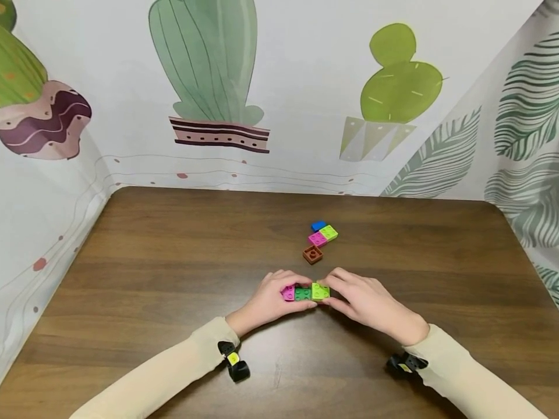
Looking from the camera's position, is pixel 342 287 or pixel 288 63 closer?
pixel 288 63

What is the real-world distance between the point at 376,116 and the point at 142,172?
548 mm

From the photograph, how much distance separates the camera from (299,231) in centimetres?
65.0

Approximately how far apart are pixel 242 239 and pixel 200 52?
0.406 m

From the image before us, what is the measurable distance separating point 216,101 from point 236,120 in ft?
0.172

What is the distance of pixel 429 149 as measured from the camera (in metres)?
0.550

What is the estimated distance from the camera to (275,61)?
0.398 metres

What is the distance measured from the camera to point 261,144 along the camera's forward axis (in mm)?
554

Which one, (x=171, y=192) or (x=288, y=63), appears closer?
(x=288, y=63)

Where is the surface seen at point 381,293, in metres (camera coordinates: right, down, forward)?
(0.163, 0.149, 0.434)

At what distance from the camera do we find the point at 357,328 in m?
0.506

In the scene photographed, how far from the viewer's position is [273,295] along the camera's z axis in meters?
0.481

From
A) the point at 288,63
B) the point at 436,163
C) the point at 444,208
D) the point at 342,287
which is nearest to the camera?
the point at 288,63

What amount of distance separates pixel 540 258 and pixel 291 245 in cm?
53.9

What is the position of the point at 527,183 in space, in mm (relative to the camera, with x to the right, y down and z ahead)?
(521, -60, 562)

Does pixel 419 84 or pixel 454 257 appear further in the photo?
pixel 454 257

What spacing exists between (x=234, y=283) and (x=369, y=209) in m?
0.388

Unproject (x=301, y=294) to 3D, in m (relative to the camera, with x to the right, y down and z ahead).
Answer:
(0.042, 0.184, 0.531)

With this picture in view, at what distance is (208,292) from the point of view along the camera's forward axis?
0.556 meters

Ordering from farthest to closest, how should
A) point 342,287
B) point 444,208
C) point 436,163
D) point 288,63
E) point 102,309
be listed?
point 444,208
point 436,163
point 102,309
point 342,287
point 288,63

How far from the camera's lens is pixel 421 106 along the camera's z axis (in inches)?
17.54

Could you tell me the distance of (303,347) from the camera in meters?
0.486

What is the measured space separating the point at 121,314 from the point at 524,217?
0.891 meters
